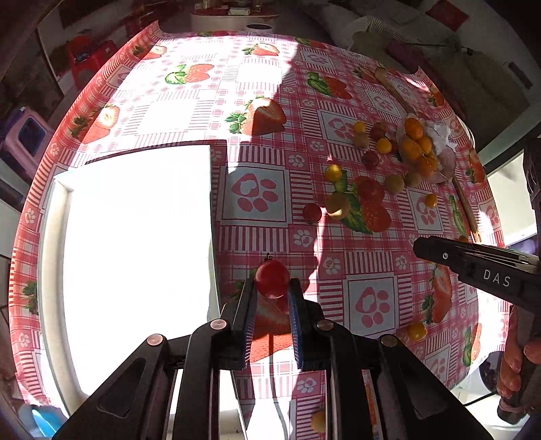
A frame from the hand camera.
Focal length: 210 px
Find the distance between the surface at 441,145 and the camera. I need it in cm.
26.4 cm
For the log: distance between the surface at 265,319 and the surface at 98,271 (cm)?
17.3 cm
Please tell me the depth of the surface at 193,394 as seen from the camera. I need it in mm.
43 mm
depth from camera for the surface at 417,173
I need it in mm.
240 mm
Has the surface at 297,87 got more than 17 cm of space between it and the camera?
yes
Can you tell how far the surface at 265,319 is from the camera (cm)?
17.7 cm
